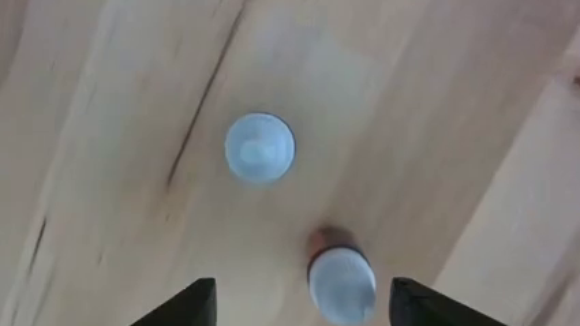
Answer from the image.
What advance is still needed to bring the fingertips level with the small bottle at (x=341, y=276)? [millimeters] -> 6
